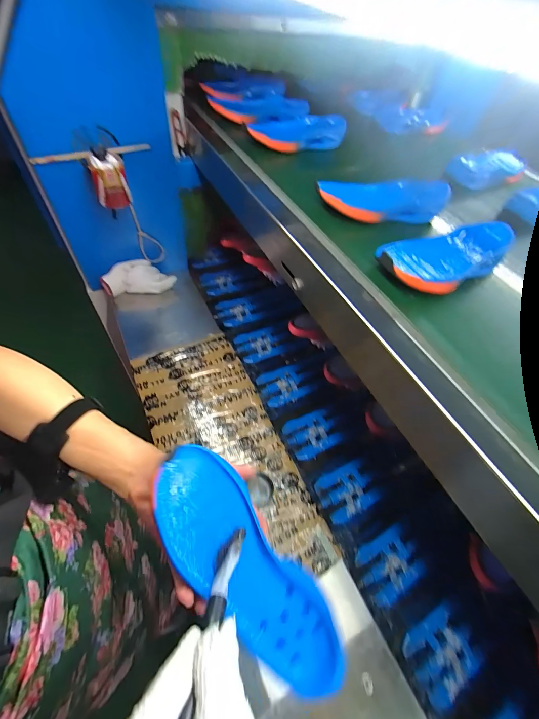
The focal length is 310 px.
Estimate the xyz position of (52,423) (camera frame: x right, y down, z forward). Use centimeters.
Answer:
(-22.8, 6.7, 32.3)

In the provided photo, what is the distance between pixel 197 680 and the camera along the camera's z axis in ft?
0.654

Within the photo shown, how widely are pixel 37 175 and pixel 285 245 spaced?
56.8cm

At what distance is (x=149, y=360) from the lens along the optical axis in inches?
28.94

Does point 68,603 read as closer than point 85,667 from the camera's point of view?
Yes

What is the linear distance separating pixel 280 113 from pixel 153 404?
705 mm

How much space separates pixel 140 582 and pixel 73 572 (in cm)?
22.4

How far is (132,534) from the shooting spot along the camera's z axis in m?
0.535

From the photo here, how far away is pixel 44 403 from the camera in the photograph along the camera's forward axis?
32.4cm

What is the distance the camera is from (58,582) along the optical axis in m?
0.296

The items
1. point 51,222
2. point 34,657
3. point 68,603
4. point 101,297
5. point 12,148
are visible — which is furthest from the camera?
point 101,297

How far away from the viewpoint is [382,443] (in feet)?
2.618

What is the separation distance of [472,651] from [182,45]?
121.8cm

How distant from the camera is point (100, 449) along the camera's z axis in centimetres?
32.6

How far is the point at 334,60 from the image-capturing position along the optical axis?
74.4 centimetres

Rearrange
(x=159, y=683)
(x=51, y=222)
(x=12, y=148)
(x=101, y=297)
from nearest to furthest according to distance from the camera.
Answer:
(x=159, y=683) < (x=12, y=148) < (x=51, y=222) < (x=101, y=297)

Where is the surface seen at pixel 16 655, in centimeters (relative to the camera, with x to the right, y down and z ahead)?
(-20.3, 23.7, 25.0)

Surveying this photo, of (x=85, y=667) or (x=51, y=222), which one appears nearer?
(x=85, y=667)

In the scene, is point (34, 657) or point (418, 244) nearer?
point (34, 657)

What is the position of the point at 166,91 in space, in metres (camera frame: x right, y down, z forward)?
(-0.213, -0.553, 0.623)

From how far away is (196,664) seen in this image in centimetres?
20.6

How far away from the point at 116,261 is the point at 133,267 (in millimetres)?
66

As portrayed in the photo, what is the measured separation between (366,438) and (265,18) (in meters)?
0.948
